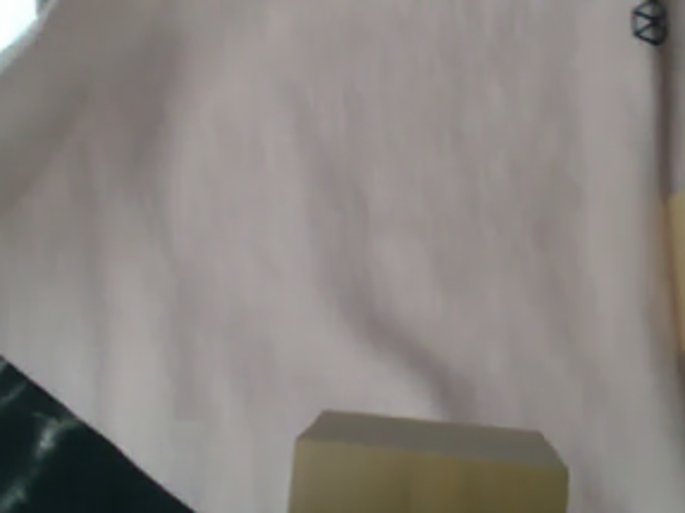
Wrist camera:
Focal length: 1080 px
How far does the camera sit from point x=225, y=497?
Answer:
Looks like 16.5 in.
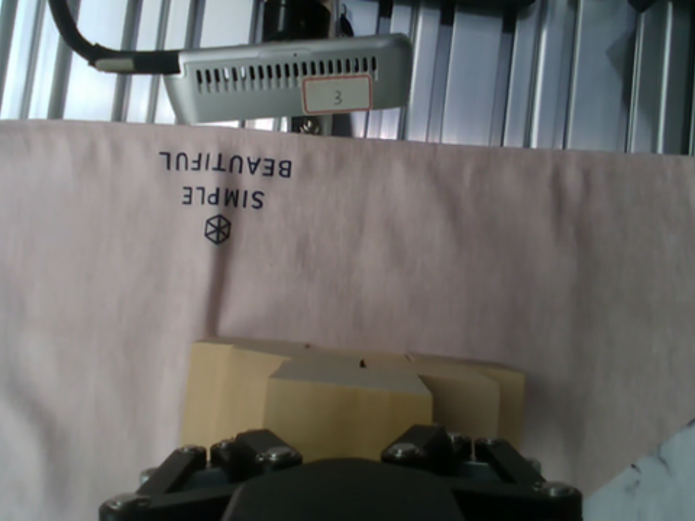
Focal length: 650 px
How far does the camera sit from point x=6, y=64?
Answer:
Looks like 16.5 in.
